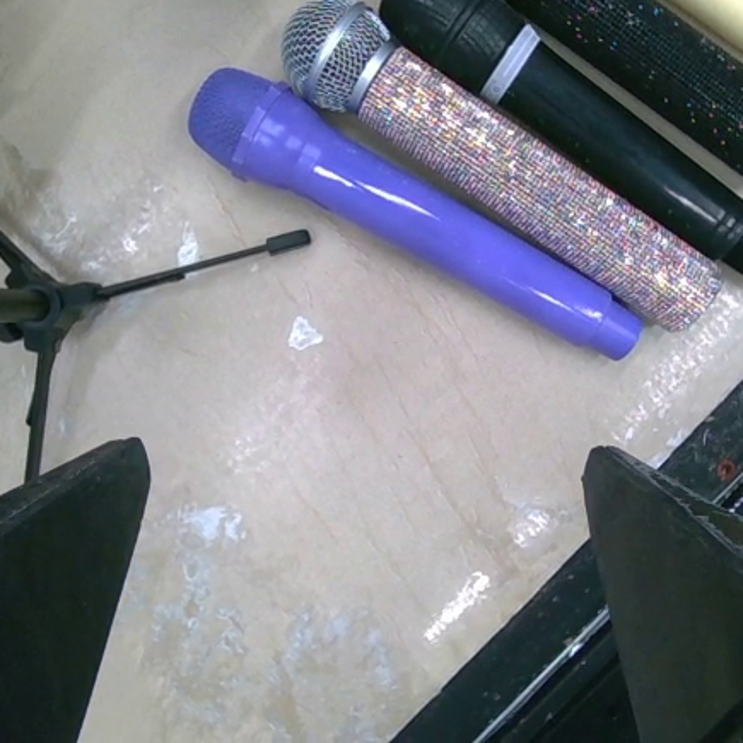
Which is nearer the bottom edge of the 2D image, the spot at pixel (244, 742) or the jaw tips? the spot at pixel (244, 742)
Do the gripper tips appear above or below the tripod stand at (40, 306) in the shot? below
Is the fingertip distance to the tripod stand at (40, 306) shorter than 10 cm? no
